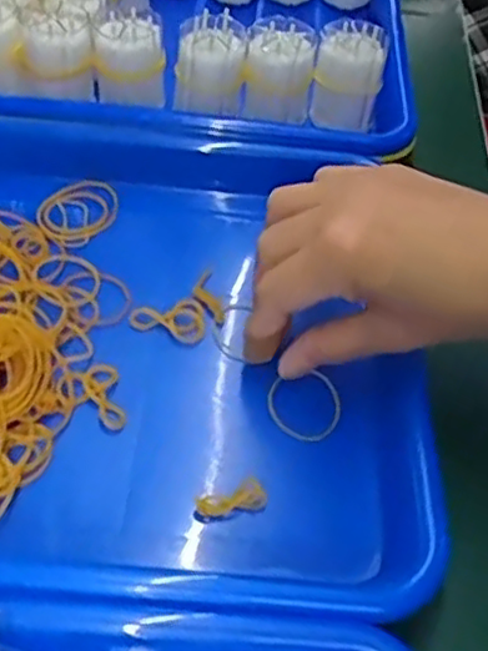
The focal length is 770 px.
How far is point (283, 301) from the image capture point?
0.318 m

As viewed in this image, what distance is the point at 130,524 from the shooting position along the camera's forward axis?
32.3 cm

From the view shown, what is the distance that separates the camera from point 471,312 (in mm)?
295

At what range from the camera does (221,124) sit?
0.428 metres

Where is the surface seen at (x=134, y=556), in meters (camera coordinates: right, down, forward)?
(-0.042, 0.087, 0.315)

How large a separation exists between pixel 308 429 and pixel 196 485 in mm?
54

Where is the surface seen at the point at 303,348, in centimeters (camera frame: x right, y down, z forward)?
(2.6, 0.9, 33.9)

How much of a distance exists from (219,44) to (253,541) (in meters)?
0.255

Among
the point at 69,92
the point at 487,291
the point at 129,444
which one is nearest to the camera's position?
the point at 487,291

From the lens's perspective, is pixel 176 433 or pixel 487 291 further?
pixel 176 433

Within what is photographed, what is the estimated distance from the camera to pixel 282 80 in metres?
0.426

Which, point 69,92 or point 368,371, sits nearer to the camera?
point 368,371

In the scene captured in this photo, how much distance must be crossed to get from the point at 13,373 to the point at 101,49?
0.192 m

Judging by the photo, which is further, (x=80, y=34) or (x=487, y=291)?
(x=80, y=34)

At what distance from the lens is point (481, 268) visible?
28.9 centimetres

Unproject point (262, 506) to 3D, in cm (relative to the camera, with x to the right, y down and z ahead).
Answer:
(0.8, 7.3, 33.0)

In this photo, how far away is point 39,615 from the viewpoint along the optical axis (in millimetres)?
275

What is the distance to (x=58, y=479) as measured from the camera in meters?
0.329

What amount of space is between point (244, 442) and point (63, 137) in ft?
0.660

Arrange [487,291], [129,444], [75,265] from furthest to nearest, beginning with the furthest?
[75,265]
[129,444]
[487,291]

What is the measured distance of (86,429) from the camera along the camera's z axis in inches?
13.57

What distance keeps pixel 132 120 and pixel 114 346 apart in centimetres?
13.6

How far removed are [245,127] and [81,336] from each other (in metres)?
0.148
